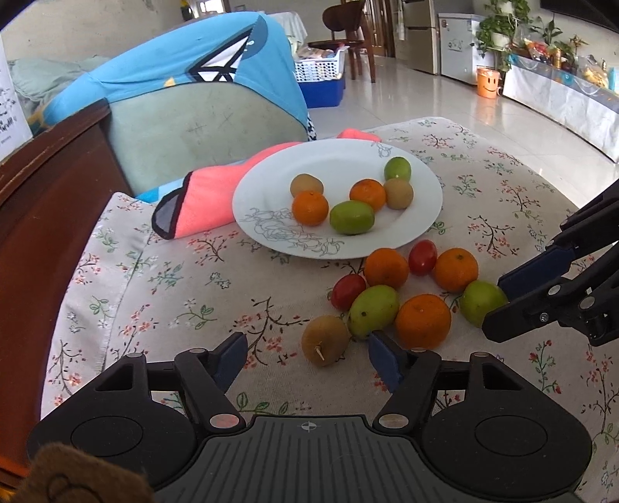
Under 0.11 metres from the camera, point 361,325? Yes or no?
No.
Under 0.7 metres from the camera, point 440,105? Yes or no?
No.
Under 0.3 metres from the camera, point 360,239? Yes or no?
Yes.
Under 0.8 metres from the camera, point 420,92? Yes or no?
No.
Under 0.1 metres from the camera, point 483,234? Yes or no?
No.
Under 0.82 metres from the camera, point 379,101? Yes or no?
No.
